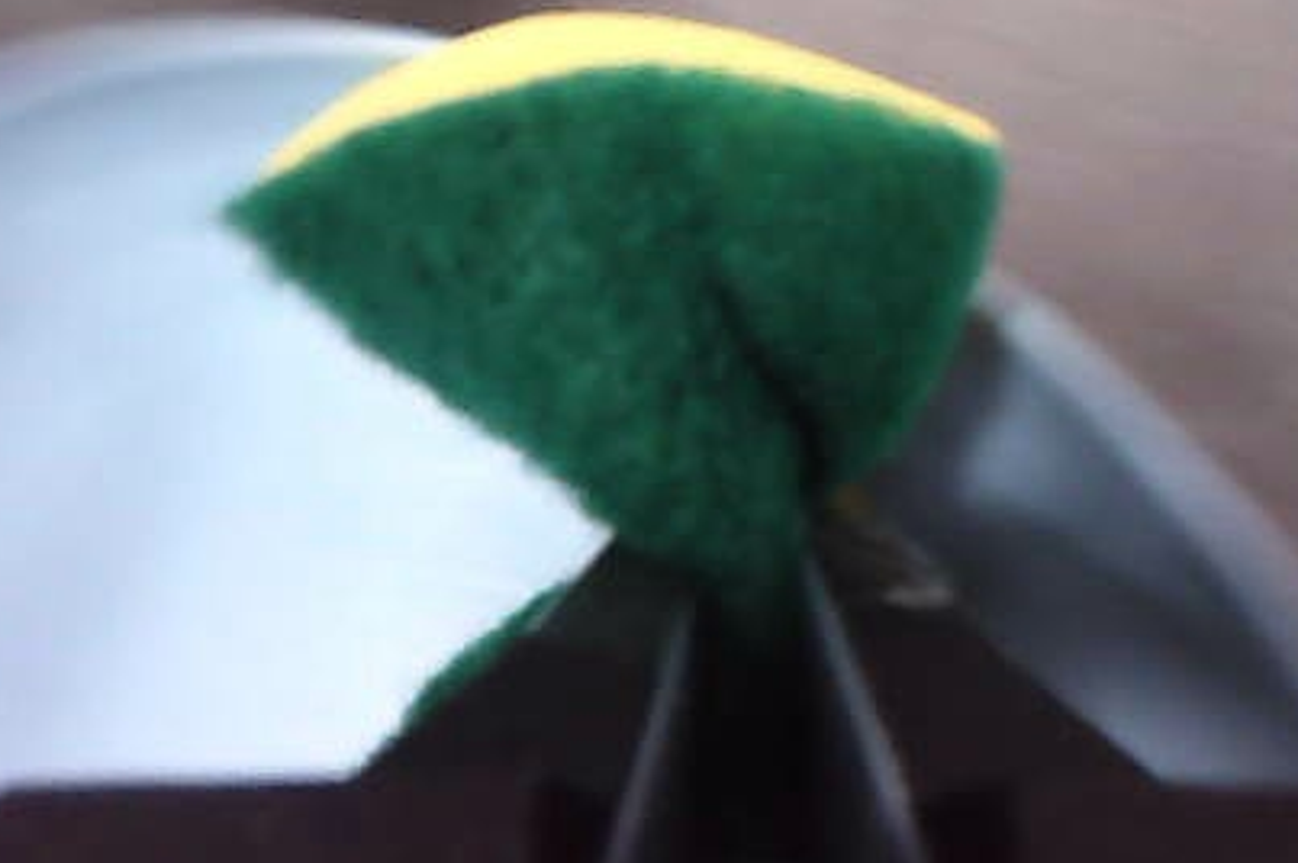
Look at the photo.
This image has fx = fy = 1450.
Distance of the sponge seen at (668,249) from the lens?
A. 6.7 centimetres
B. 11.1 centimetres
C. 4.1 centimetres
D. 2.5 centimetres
B. 11.1 centimetres
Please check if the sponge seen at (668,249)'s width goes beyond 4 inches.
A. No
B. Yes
A. No
